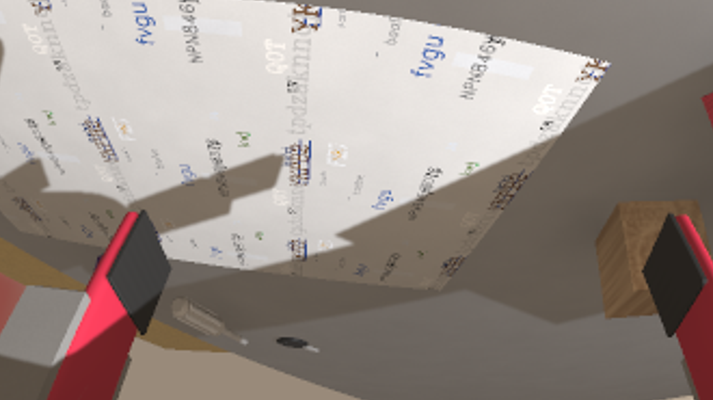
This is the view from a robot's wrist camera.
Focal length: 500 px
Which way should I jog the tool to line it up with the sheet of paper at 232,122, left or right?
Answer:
Left
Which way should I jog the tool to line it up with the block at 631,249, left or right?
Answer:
Right
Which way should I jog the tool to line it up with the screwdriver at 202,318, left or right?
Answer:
Left
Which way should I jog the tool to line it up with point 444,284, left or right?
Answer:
Right
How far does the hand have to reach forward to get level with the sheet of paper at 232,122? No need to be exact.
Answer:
Approximately 81 mm
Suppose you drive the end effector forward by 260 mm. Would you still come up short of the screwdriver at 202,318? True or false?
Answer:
False
